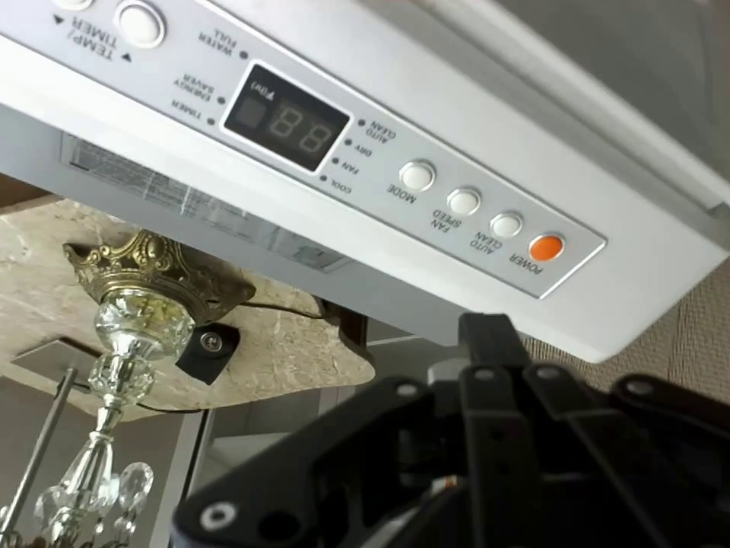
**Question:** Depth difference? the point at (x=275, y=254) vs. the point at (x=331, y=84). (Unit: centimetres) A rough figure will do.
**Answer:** 13 cm.

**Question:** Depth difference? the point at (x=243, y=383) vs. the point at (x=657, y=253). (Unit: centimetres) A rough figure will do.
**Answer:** 75 cm.

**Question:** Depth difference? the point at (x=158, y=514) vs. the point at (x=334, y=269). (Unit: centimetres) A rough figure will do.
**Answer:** 126 cm.

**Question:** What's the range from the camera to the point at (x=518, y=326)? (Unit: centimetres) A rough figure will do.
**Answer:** 31 cm.

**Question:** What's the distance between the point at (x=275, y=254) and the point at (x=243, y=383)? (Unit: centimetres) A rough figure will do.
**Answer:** 74 cm.

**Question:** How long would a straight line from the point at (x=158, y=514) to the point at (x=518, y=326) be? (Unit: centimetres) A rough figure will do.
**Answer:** 159 cm.

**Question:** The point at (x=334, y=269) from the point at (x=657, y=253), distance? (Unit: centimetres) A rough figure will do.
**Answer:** 18 cm.

